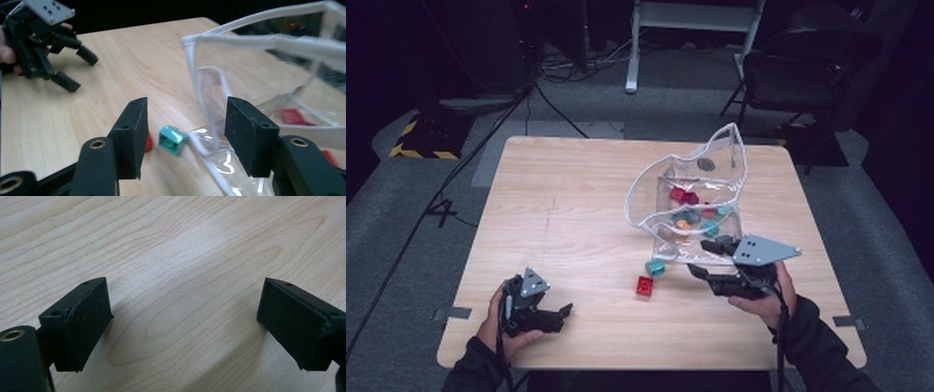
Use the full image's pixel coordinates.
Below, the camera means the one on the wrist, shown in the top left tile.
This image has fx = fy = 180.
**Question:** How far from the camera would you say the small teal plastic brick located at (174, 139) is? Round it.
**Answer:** The depth is 23 cm.

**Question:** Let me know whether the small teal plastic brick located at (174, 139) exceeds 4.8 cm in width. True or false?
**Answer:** false

